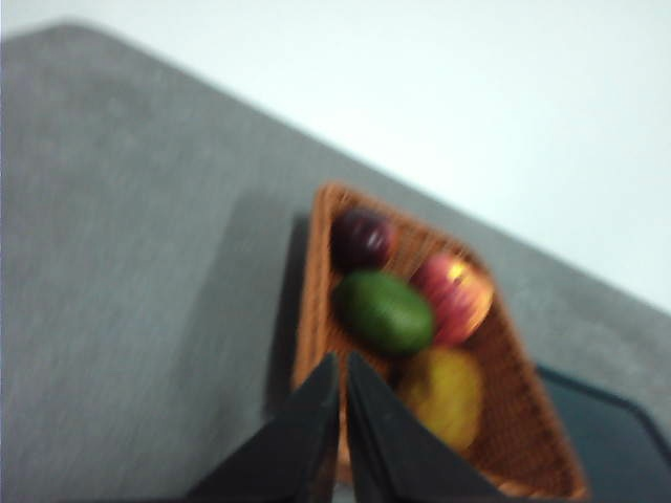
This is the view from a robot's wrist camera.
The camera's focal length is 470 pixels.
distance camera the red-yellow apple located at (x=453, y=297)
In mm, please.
384mm

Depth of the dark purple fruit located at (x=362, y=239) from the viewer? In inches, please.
16.2in

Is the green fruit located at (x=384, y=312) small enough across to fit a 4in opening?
yes

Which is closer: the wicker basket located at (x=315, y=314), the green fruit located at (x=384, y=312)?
the wicker basket

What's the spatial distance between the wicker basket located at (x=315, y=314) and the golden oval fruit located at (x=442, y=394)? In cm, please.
9.5cm

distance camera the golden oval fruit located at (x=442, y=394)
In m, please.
0.298m

